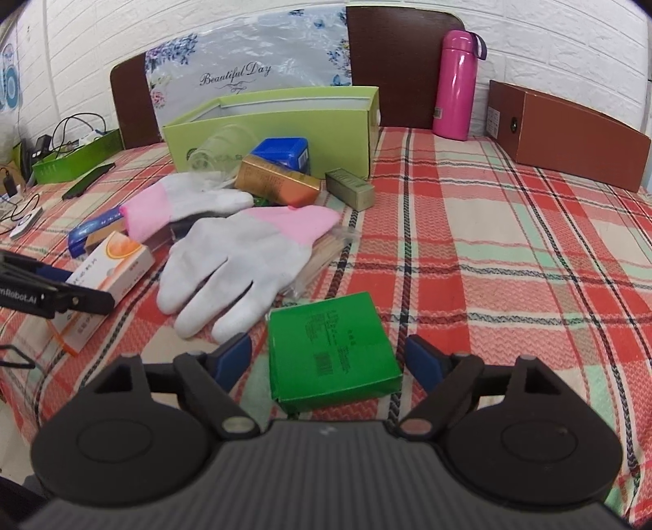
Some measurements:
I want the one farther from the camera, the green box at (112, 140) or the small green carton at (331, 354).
Of the green box at (112, 140) and the small green carton at (331, 354), the more distant from the viewpoint is the green box.
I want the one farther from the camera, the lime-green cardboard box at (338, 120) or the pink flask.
Of the lime-green cardboard box at (338, 120) and the pink flask, the more distant from the viewpoint is the pink flask.
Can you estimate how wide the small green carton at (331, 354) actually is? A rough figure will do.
Edge to edge, the small green carton at (331, 354) spans 6 centimeters.
